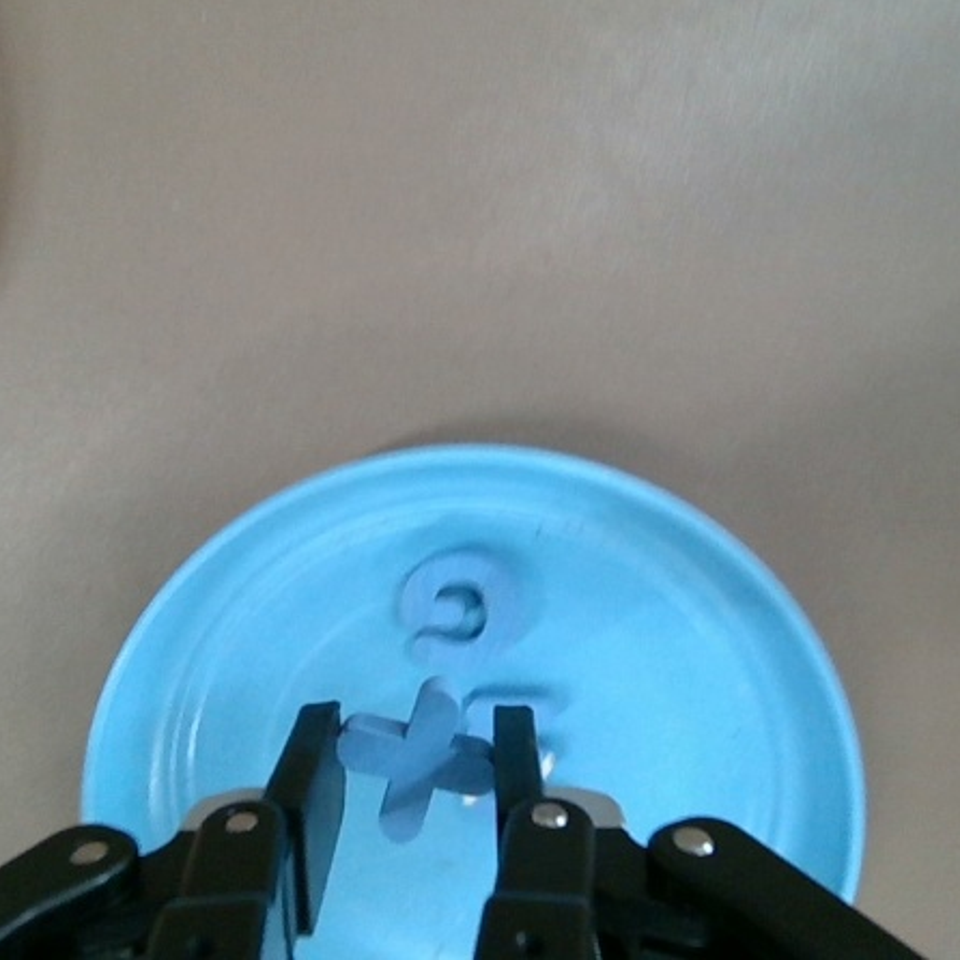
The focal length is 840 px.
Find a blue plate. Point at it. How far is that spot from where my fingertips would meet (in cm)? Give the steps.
Where the fingertips would meet: pixel (414, 750), depth ≈ 16.4 cm
Blue plate: pixel (676, 674), depth ≈ 22.4 cm
Forward = object depth - fingertip depth = 22.4 - 16.4 = 6.0 cm
Right of the fingertips ≈ 6.7 cm
Down from the fingertips ≈ 0.2 cm
Straight-line distance = √(forward² + right² + down²) = √(6.0² + 6.7² + 0.2²) = 9.0 cm
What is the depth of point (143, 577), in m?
0.23
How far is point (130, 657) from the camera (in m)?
0.20
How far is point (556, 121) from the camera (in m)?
0.21
